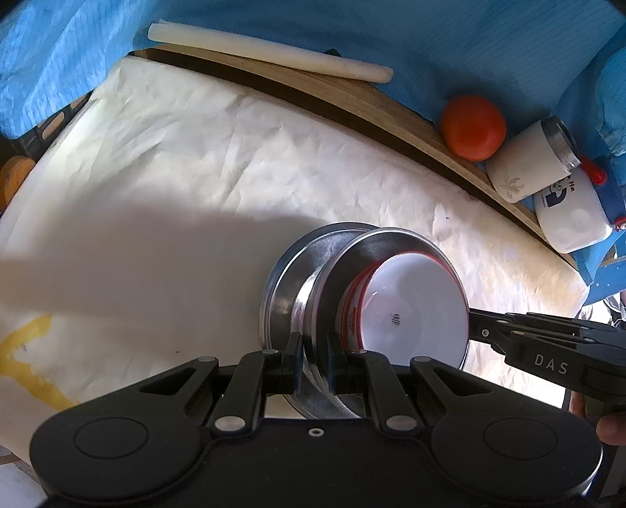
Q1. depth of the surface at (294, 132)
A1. 271 millimetres

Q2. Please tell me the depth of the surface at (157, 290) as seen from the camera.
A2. 188 millimetres

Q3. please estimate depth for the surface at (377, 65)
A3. 233 millimetres

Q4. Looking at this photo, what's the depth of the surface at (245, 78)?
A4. 244 millimetres

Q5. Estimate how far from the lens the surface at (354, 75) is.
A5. 231 millimetres

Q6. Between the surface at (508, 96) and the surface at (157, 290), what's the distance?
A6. 361 millimetres

